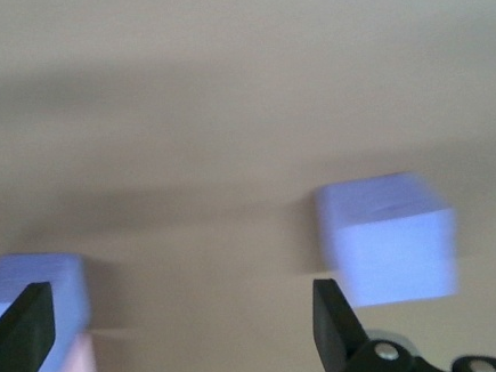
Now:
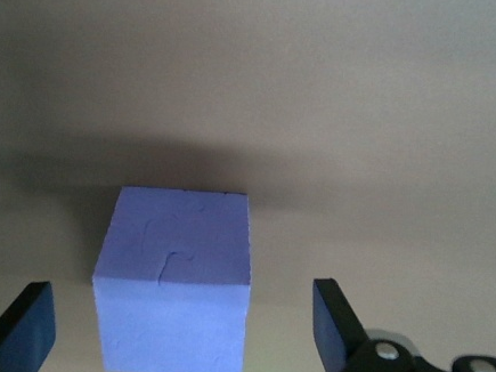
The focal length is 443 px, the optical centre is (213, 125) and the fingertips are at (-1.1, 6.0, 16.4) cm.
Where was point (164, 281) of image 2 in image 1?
[389, 219]
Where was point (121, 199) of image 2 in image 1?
[331, 192]
